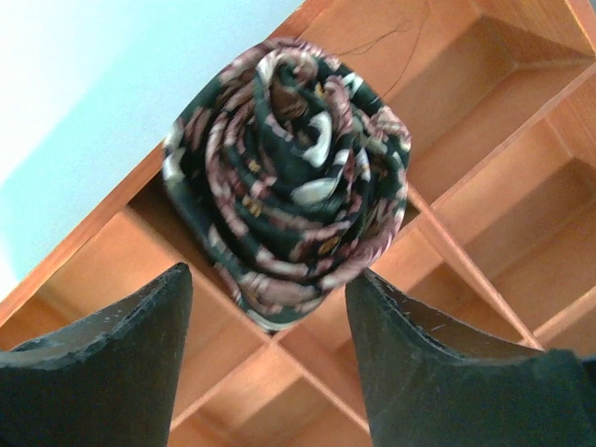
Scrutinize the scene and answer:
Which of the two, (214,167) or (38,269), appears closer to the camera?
(214,167)

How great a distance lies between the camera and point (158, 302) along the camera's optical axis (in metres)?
0.107

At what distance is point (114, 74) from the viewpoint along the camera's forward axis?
0.178m

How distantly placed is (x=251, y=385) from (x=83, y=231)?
0.133 metres

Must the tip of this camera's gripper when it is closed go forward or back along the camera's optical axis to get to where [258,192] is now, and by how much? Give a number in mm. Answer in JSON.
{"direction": "back", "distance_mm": 30}

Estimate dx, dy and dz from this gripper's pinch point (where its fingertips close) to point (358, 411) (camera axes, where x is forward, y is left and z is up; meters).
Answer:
(0.039, -0.039, -0.069)

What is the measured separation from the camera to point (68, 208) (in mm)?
191

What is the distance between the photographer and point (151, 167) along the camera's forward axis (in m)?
0.147

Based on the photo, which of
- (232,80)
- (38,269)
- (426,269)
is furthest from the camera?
(426,269)

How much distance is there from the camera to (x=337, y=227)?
0.124 metres

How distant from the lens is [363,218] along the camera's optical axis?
129 mm

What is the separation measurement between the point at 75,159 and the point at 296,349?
0.139m

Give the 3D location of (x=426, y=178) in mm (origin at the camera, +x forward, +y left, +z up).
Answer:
(181, -56, 20)

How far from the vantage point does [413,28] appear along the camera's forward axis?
0.603 ft

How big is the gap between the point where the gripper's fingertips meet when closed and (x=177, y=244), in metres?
0.037

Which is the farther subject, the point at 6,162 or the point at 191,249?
the point at 6,162

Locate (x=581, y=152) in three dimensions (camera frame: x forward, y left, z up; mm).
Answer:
(206, -139, 35)

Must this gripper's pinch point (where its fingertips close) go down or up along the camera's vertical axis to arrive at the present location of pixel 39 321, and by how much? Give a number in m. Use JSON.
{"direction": "down", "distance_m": 0.029}

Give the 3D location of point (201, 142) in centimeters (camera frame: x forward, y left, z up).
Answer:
(12.3, 3.0, 2.5)

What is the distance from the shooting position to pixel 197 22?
7.04 inches

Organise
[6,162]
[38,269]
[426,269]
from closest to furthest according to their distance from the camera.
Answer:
[38,269] < [6,162] < [426,269]

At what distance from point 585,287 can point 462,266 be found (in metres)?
0.060

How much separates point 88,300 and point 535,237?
0.240 meters

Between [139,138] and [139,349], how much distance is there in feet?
0.414

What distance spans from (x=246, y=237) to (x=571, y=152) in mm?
182

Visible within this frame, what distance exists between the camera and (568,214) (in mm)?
223

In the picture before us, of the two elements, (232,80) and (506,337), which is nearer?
(232,80)
